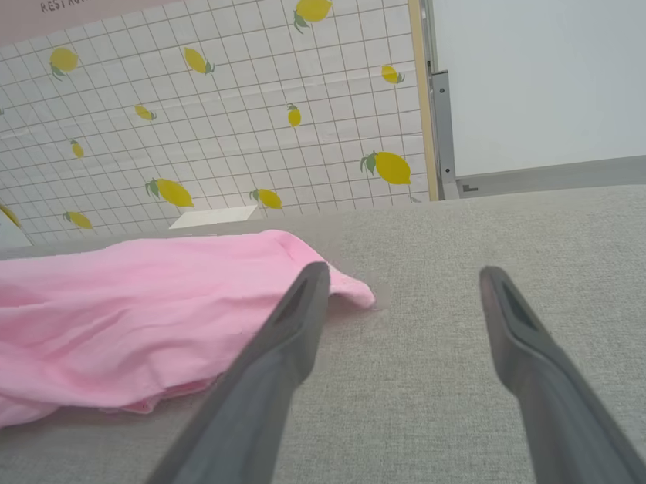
The spot at x=454, y=104 has a depth from the camera of 92.3 cm.
The spot at x=619, y=75 is farther from the camera than the spot at x=151, y=440 by 54.3 cm.
The distance between the camera and the spot at x=80, y=273 comes out to 29.8 cm.
Between the spot at x=384, y=313 and the spot at x=468, y=45, the object deeper in the scene is the spot at x=468, y=45.
The Euclidean distance from the spot at x=80, y=273 to the spot at x=424, y=298 measures 24.6 cm.
The spot at x=619, y=75 and the spot at x=454, y=104 are 39.4 cm apart.
The spot at x=424, y=298 appears at a camera distance of 27.9 cm.
